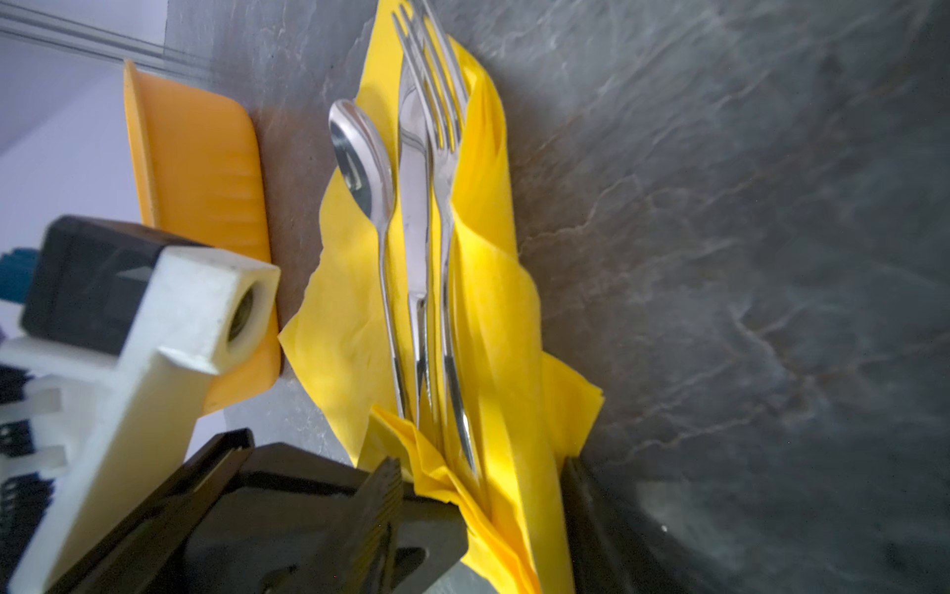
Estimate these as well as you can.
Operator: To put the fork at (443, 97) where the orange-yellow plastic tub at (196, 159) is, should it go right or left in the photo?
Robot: Left
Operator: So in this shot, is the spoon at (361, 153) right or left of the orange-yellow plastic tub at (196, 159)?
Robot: Right
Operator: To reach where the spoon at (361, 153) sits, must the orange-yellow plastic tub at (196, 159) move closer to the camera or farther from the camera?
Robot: Closer
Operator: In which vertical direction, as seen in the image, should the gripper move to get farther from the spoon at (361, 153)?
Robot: Down
